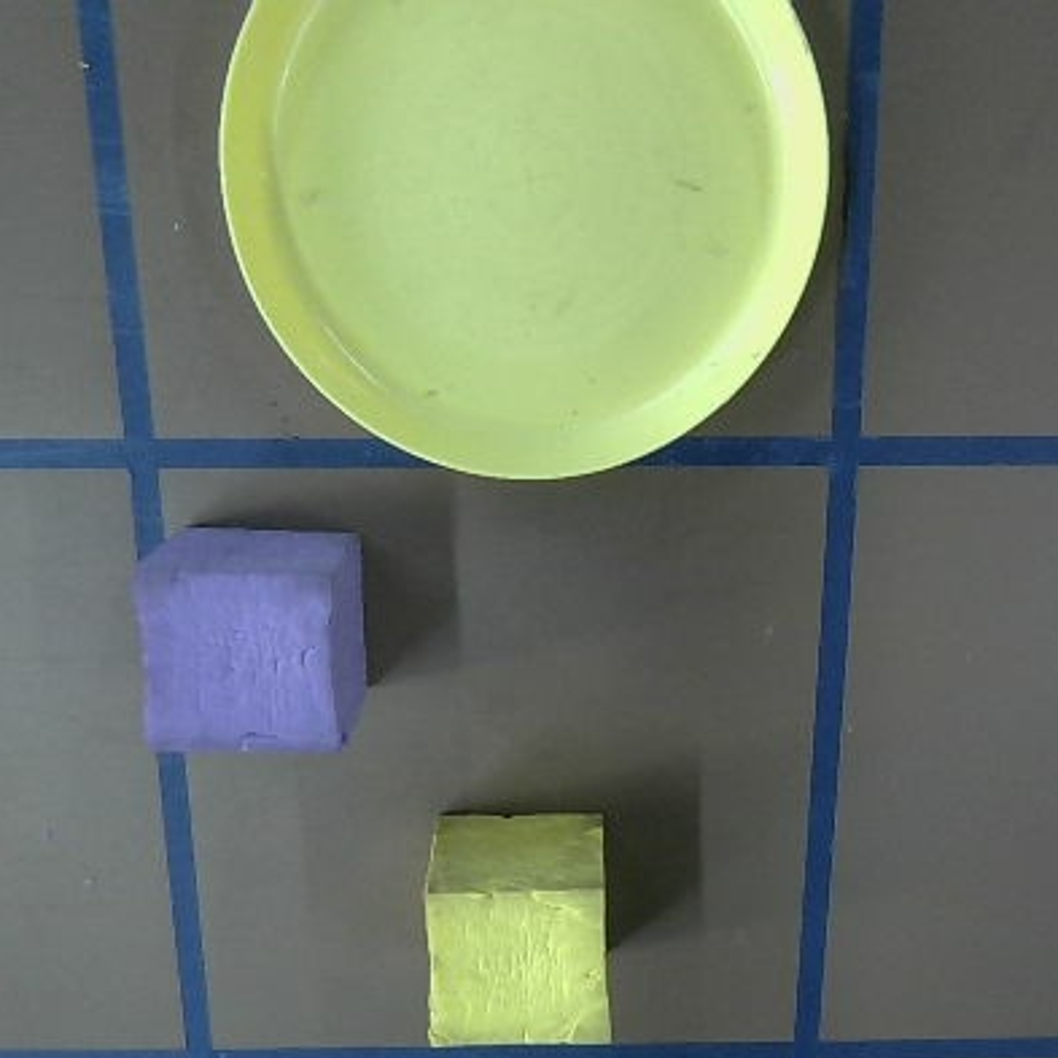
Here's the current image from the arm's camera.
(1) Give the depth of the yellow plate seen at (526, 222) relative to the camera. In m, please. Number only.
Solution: 0.399
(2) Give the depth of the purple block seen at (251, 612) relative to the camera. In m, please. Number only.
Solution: 0.377
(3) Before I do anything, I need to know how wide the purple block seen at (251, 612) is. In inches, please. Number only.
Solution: 2.7
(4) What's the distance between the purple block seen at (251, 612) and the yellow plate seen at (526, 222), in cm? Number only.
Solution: 15.2
